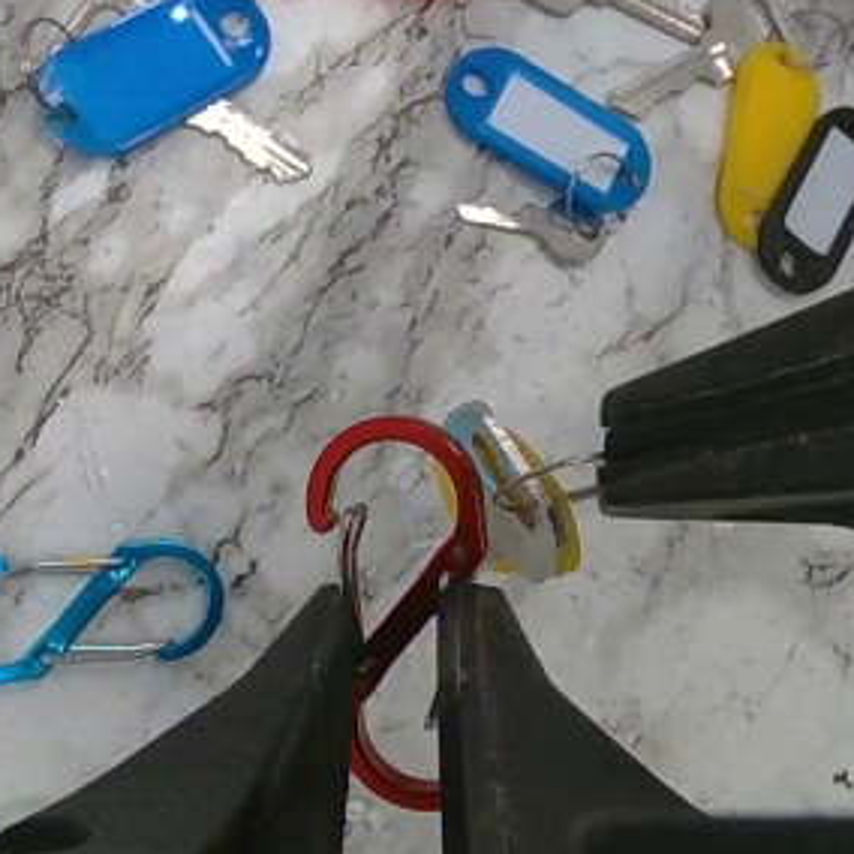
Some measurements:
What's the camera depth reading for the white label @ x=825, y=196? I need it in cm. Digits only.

27.3

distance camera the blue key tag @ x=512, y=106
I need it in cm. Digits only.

25.0

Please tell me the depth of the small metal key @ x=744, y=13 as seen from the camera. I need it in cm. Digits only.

27.3

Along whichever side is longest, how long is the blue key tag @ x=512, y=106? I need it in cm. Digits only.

4.8

